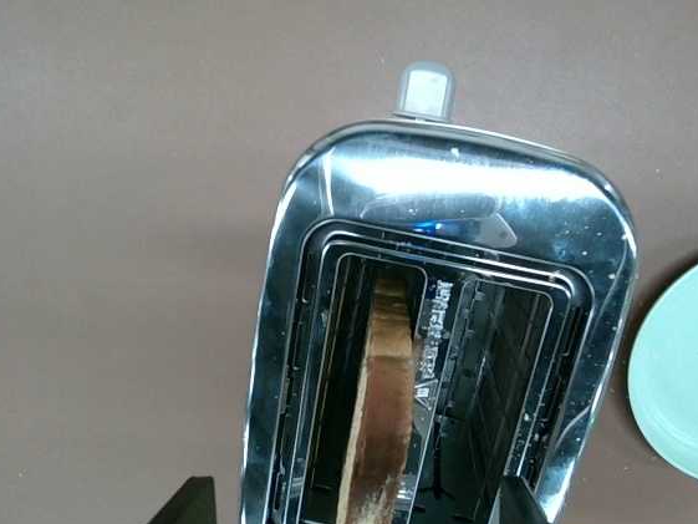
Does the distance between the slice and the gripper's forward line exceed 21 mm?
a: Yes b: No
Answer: b
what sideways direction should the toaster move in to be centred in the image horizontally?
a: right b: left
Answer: b
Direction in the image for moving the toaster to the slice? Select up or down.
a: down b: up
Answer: a
